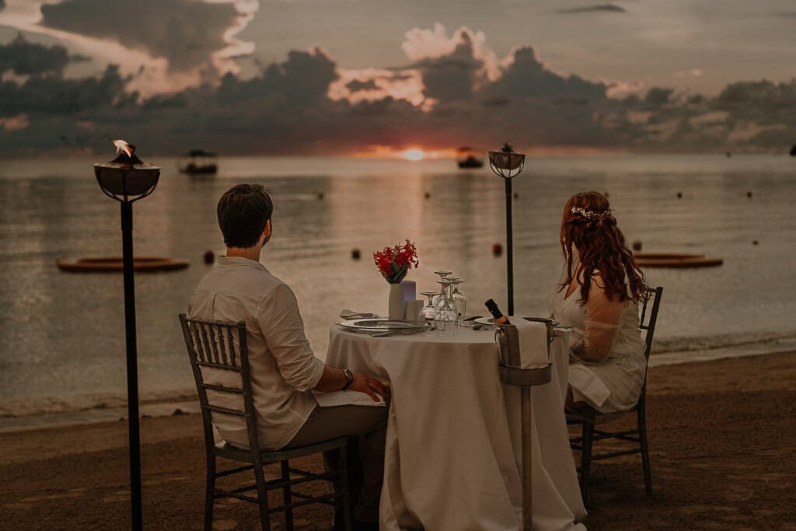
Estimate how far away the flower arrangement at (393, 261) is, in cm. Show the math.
Edges: (376, 267), (416, 247)
Actual span ≈ 19.6 cm
Span in pixels = √((416 − 376)² + (267 − 247)²) = 45 px
Focal length ≈ 980 px
Depth = focal length × actual span ÷ span in pixels = 980 × 19.6 ÷ 45 = 426.8 cm
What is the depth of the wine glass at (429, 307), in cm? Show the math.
Edges: (429, 291), (429, 320)
Actual span ≈ 12.3 cm
Span in pixels = 320 − 291 = 29 px
Depth = focal length × actual span ÷ span in pixels = 980 × 12.3 ÷ 29 = 415.7 cm
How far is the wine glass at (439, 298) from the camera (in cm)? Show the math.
Edges: (437, 270), (438, 307)
Actual span ≈ 16.0 cm
Span in pixels = √((438 − 437)² + (307 − 270)²) = 37 px
Depth = focal length × actual span ÷ span in pixels = 980 × 16.0 ÷ 37 = 423.8 cm
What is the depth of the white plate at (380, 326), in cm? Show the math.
Edges: (339, 325), (420, 325)
Actual span ≈ 35.0 cm
Span in pixels = 420 − 339 = 81 px
Depth = focal length × actual span ÷ span in pixels = 980 × 35.0 ÷ 81 = 423.5 cm
